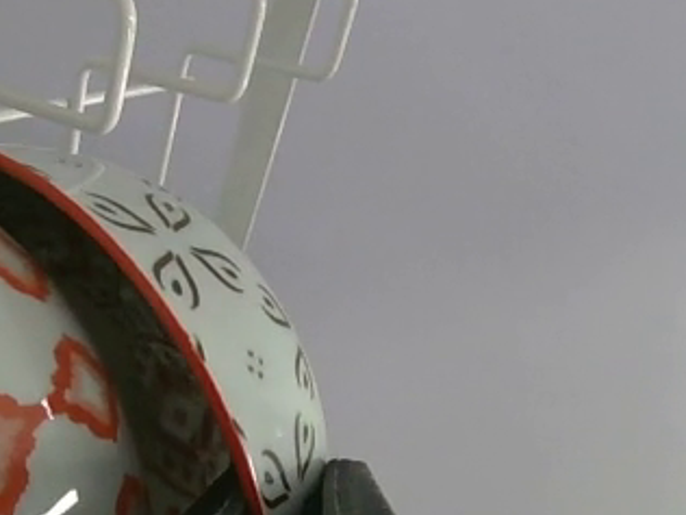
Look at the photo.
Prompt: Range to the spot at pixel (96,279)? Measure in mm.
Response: ~131 mm.

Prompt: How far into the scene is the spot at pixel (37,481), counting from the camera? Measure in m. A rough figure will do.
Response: ~0.10 m.

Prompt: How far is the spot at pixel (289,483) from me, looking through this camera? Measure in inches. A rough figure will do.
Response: ~5 in.

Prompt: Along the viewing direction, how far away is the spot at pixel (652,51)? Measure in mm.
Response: ~497 mm.

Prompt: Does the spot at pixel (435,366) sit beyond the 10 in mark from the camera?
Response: Yes.

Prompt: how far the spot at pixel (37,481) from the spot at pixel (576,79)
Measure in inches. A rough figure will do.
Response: ~18 in.

